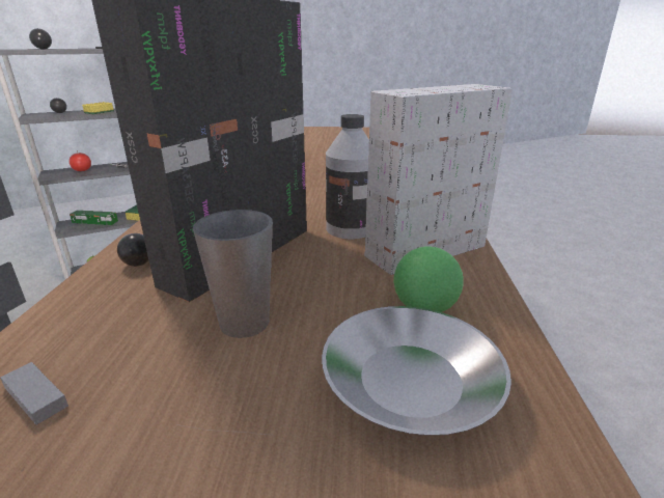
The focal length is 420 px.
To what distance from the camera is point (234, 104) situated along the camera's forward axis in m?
0.43

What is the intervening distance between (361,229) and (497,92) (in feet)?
0.76

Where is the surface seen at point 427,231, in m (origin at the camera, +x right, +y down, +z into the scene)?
(0.112, -0.020, 0.494)

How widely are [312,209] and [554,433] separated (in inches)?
18.52

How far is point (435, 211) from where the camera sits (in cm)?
48.6

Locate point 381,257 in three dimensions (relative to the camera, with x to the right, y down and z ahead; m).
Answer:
(0.058, 0.010, 0.501)

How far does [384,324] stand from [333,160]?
0.25 m

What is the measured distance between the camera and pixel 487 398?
302mm

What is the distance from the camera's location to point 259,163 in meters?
0.48

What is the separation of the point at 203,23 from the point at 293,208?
24.3 centimetres

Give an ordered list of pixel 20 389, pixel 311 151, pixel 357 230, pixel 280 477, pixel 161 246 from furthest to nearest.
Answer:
1. pixel 311 151
2. pixel 357 230
3. pixel 161 246
4. pixel 20 389
5. pixel 280 477

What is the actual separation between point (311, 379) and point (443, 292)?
0.465 feet

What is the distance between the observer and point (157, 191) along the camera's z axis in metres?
0.40

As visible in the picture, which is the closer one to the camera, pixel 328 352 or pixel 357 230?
pixel 328 352

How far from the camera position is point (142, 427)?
30.0 centimetres

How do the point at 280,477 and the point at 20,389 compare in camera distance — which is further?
the point at 20,389

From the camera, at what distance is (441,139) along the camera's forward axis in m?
0.45

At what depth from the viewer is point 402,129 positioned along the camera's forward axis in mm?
418

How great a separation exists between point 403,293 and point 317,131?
3.070 feet

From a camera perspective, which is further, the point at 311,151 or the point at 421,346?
the point at 311,151

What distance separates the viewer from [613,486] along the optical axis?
10.28 inches

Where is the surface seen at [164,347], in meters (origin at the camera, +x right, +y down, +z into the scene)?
(-0.150, 0.088, 0.379)

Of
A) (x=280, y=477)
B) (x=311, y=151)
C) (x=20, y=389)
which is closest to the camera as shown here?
(x=280, y=477)
